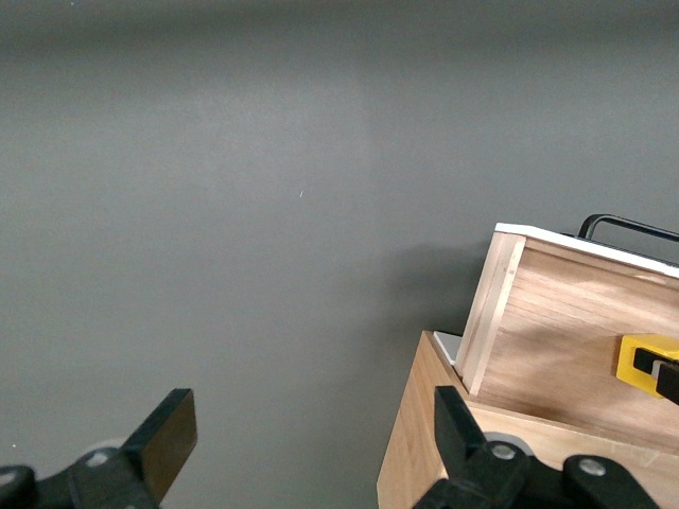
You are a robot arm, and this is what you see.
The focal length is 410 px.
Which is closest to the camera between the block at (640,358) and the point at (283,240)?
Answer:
Comparing the block at (640,358) and the point at (283,240), the smaller distance from the camera belongs to the block at (640,358).
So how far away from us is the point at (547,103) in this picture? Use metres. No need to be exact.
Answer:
The photo places the point at (547,103) at a depth of 0.52 meters.
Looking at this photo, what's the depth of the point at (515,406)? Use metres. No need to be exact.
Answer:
Looking through the camera, the point at (515,406) is about 0.45 meters away.
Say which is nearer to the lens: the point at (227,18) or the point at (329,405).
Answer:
Of the two, the point at (227,18) and the point at (329,405), the one nearest the camera is the point at (227,18).
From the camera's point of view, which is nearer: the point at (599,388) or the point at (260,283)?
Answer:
Of the point at (599,388) and the point at (260,283), the shallower in depth is the point at (599,388).
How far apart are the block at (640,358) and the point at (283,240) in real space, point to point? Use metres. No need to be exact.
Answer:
Measured point to point, the block at (640,358) and the point at (283,240) are 0.43 meters apart.
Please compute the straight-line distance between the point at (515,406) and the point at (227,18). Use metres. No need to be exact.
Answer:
The point at (227,18) lies at a distance from the point at (515,406) of about 0.58 meters.
